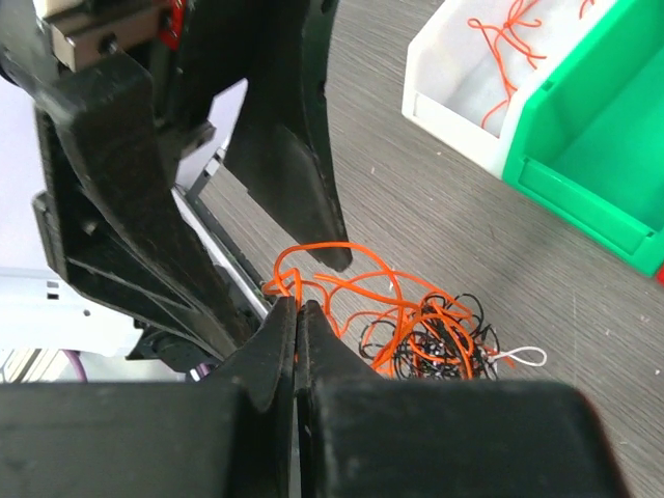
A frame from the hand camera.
Say the depth of the surface at <573, 365>. (Unit: centimeters) Digits only.
31.9

Say the depth of the surface at <91, 332>. (Unit: centimeters) Digits only.
33.8

Say the depth of the surface at <38, 58>. (Unit: centimeters) Digits only.
10.8

Say the depth of the surface at <366, 86>. (Unit: centimeters) Digits only.
50.3

Say the depth of the surface at <475, 474>. (Unit: centimeters) Digits only.
3.1

Say the depth of the surface at <350, 366>. (Unit: centimeters) Digits only.
8.8

